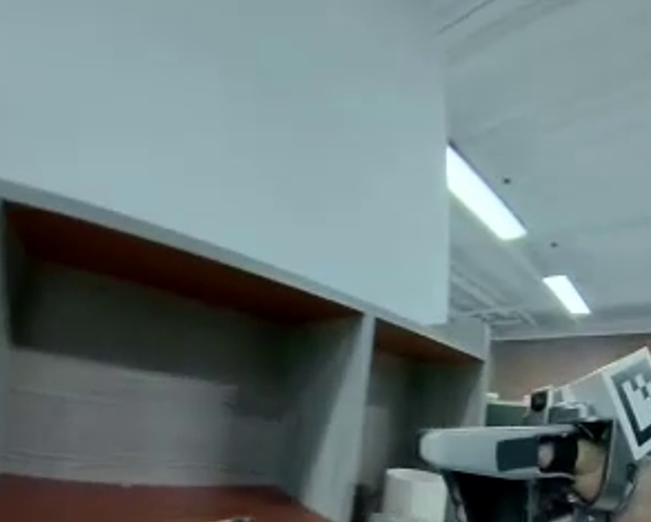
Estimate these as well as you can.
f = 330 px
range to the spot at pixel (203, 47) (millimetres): 450
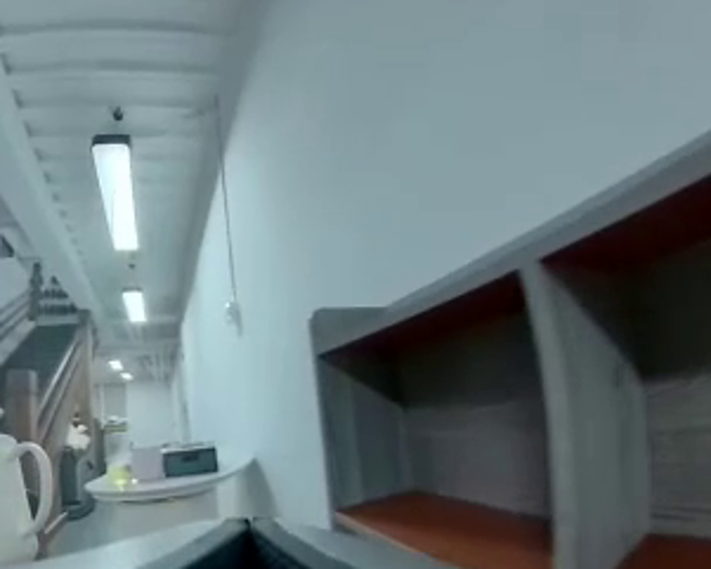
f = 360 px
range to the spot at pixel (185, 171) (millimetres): 2285
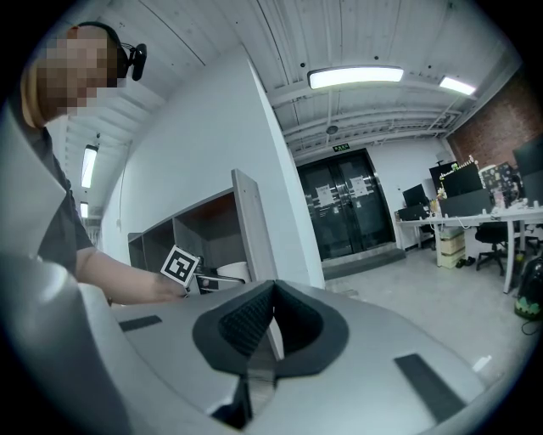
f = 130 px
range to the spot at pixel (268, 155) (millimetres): 428
